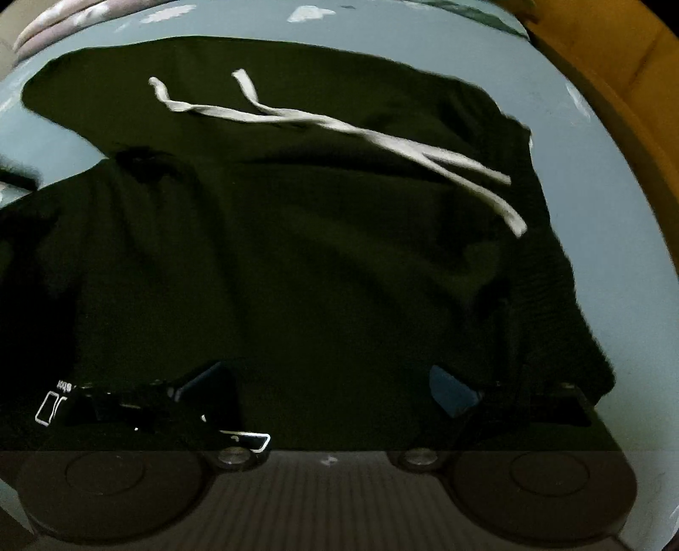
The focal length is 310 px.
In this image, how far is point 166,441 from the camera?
0.062 meters

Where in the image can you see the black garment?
(296,263)

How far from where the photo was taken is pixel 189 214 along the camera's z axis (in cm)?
19.2

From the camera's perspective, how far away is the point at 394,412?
14.0 cm

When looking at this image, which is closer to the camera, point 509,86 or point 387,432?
point 387,432

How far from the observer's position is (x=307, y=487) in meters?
0.050

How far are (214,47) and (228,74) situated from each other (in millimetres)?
100

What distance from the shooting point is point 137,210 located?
0.625 ft

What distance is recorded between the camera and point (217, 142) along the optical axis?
0.215 m

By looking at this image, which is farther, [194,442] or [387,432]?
[387,432]

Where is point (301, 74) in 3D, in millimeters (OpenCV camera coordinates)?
(-27, -214, 259)

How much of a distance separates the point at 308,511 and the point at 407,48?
35.2 centimetres

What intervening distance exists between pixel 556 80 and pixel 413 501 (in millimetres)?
501

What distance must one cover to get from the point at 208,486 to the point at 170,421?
3.4cm

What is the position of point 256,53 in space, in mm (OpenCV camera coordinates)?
(-84, -274, 284)

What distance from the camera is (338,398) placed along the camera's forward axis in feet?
0.472

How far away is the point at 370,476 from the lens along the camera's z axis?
0.174 ft

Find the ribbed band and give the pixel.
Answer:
[547,271]

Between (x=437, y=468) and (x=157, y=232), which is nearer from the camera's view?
(x=437, y=468)
